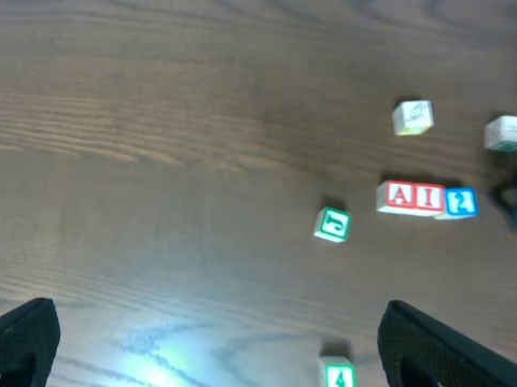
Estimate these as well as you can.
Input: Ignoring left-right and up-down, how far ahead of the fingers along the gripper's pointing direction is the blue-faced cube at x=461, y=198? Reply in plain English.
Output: Along the tool axis, the blue-faced cube at x=461, y=198 sits beyond the tool tip by 26 centimetres.
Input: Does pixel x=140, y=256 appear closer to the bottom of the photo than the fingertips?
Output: No.
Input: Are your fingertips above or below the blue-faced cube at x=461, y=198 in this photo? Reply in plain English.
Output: In the photo, the fingertips are below the blue-faced cube at x=461, y=198.
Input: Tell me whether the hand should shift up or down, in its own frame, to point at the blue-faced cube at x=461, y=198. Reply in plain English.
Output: For pointing at the blue-faced cube at x=461, y=198, the required vertical shift in gripper coordinates is down.
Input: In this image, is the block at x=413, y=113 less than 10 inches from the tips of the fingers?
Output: No
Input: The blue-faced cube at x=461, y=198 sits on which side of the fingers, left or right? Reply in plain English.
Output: Measured against the claw, the blue-faced cube at x=461, y=198 lies right.
